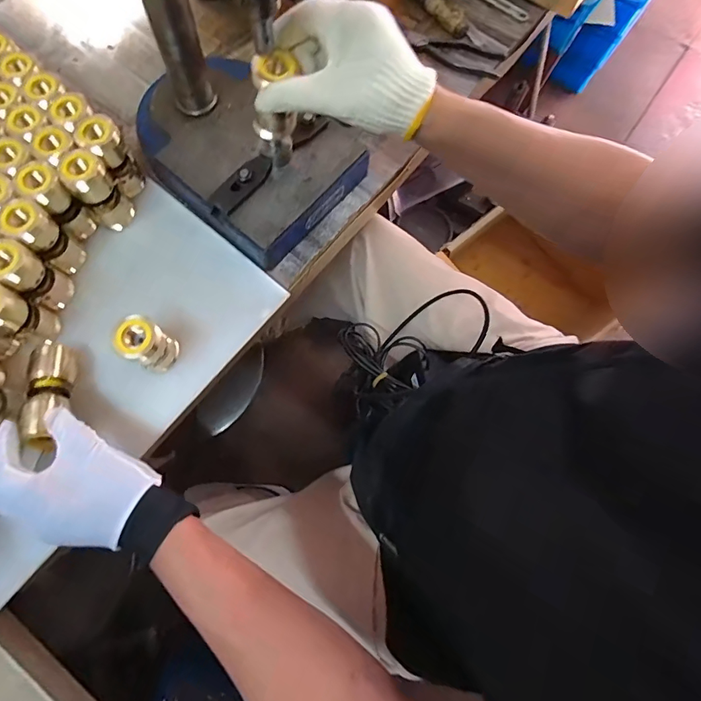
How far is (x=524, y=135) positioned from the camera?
36.7 centimetres

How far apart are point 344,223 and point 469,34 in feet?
1.083

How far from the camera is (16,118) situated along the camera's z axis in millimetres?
383

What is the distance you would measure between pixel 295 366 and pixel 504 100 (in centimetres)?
78.6

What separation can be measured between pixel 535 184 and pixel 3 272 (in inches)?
19.06

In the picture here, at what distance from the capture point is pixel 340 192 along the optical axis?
474 millimetres

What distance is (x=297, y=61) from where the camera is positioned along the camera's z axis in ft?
1.178

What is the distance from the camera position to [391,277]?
2.128 ft

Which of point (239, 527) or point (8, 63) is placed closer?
point (8, 63)

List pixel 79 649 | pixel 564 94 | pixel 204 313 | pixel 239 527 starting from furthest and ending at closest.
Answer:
pixel 564 94 > pixel 79 649 > pixel 239 527 > pixel 204 313

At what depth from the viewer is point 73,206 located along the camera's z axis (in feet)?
1.391

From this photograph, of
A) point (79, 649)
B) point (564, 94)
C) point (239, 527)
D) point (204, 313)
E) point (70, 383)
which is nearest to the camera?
point (70, 383)

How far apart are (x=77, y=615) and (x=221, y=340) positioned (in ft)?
2.819

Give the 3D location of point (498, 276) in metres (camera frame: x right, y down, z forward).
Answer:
(0.340, -0.179, 1.040)

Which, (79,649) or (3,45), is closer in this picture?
(3,45)

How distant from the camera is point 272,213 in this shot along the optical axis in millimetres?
436

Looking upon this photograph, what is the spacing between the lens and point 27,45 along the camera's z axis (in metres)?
0.511

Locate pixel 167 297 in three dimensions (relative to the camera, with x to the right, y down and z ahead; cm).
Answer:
(-20.0, -5.8, 45.0)

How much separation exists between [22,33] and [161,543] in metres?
0.671

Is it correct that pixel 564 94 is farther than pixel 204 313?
Yes

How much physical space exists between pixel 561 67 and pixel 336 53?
53.56 inches

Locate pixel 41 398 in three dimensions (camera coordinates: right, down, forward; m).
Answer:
(-0.277, 0.042, 0.369)

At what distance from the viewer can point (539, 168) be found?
379 millimetres
